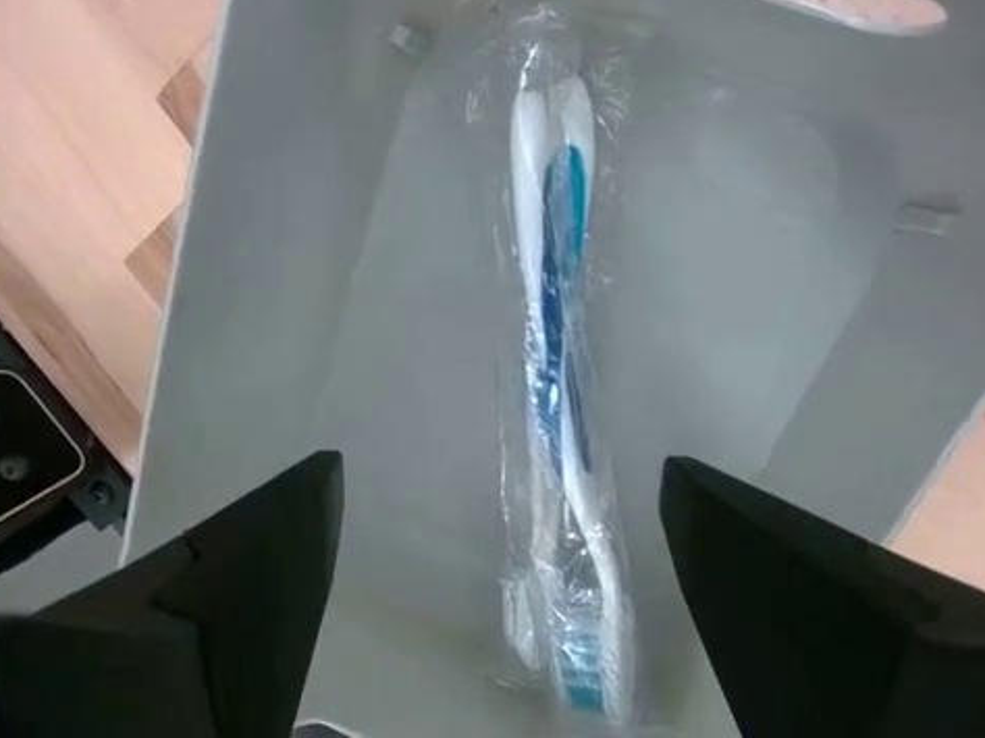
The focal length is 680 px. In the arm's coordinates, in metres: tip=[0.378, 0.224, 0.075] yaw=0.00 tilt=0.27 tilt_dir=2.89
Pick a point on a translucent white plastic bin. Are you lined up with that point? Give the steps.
Translucent white plastic bin: pixel (861, 248)
Going straight down, the gripper lands at: (551, 363)
Gap right in the image ≈ 0.071 m
Gap up in the image ≈ 0.031 m
Image right, in the arm's axes = (cos(yaw), sin(yaw)) = (cos(0.00), sin(0.00)) = (1.000, 0.000)
Image up, in the arm's axes = (-sin(yaw), cos(yaw)) = (0.000, 1.000)
Move = gap right * image right + gap up * image up = 0.071 * (1.000, 0.000) + 0.031 * (0.000, 1.000) = (0.071, 0.031) m
Goal = tip + move = (0.378, 0.224) + (0.071, 0.031) = (0.449, 0.255) m
Distance to move = sqrt(0.071^2 + 0.031^2) = 0.077 m
Lined up (within 0.02 m)? 0.077 >= 0.02, so no
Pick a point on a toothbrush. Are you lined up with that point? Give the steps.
Toothbrush: pixel (551, 113)
Going straight down, the gripper lands at: (551, 363)
Gap right in the image ≈ -0.003 m
Gap up in the image ≈ 0.061 m
Image right, in the arm's axes = (cos(yaw), sin(yaw)) = (cos(0.00), sin(0.00)) = (1.000, 0.000)
Image up, in the arm's axes = (-sin(yaw), cos(yaw)) = (0.000, 1.000)
Move = gap right * image right + gap up * image up = -0.003 * (1.000, 0.000) + 0.061 * (0.000, 1.000) = (-0.003, 0.061) m
Goal = tip + move = (0.378, 0.224) + (-0.003, 0.061) = (0.375, 0.285) m
Distance to move = sqrt((-0.003)^2 + 0.061^2) = 0.061 m
Lined up (within 0.02 m)? 0.061 >= 0.02, so no
